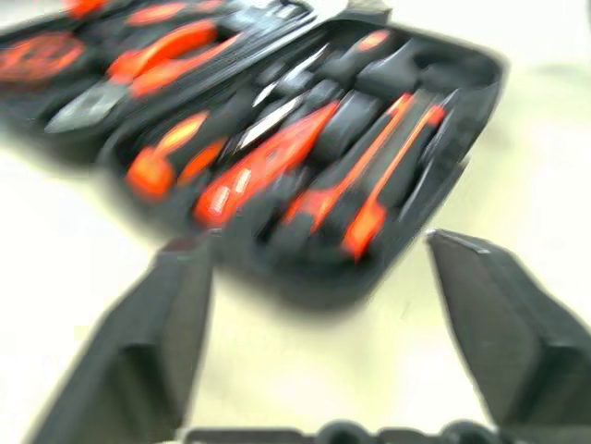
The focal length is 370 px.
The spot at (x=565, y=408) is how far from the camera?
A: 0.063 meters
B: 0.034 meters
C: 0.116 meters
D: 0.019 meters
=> A: 0.063 meters
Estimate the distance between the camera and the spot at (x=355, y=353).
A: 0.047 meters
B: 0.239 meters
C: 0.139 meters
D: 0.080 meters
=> C: 0.139 meters
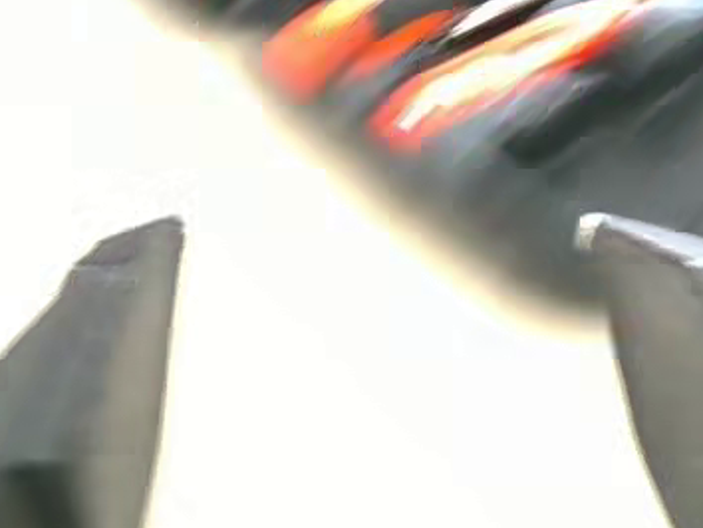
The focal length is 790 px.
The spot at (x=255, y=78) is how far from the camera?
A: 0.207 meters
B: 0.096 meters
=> A: 0.207 meters
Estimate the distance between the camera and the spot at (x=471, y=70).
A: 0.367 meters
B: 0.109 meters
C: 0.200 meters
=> C: 0.200 meters
